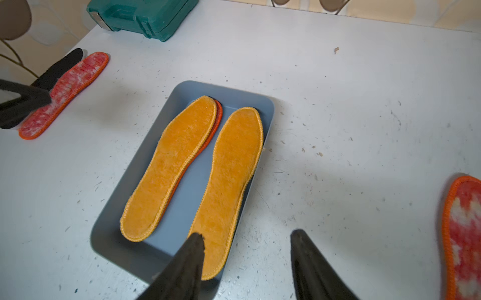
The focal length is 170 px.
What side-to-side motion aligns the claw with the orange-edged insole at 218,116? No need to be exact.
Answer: Left 5 cm
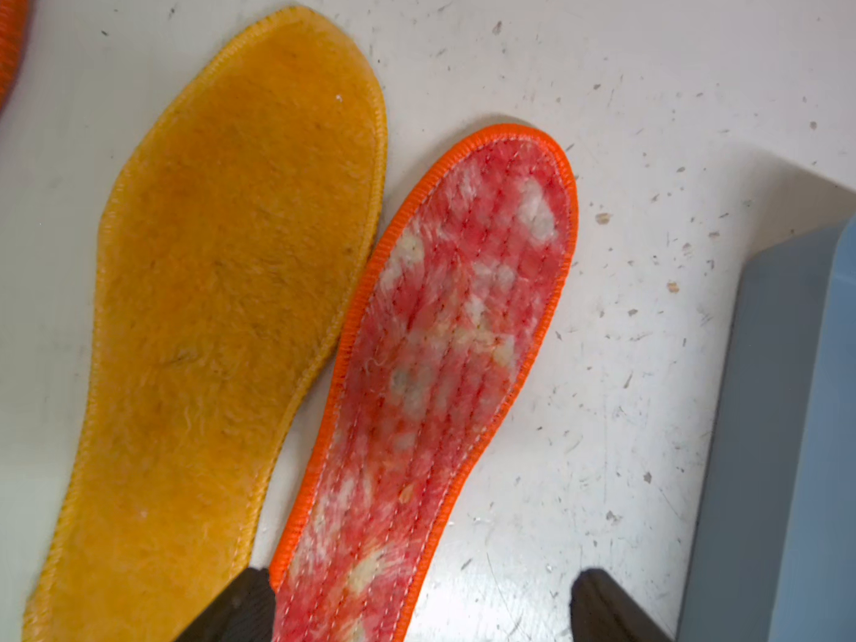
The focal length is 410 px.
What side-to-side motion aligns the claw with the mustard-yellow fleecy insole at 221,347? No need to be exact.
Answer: Left 7 cm
